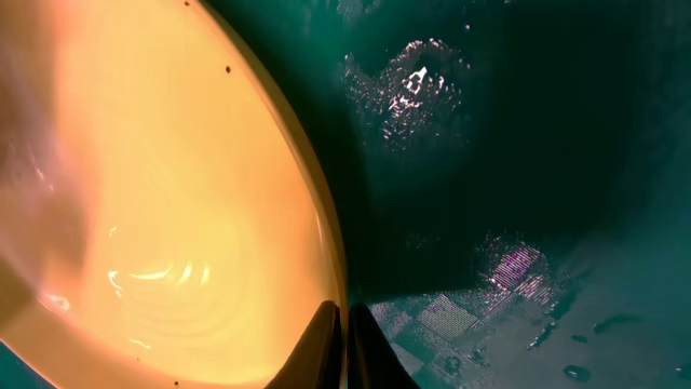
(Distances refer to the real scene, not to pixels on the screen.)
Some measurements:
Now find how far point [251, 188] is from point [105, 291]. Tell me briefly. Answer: About 0.093 metres, straight-line.
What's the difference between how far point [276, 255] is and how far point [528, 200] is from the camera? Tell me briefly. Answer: Estimated 0.026 metres.
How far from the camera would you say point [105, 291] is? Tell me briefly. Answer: Depth: 0.142 metres.
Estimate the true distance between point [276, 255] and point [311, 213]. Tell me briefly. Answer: About 0.020 metres.
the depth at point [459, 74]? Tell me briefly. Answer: Maybe 0.073 metres.
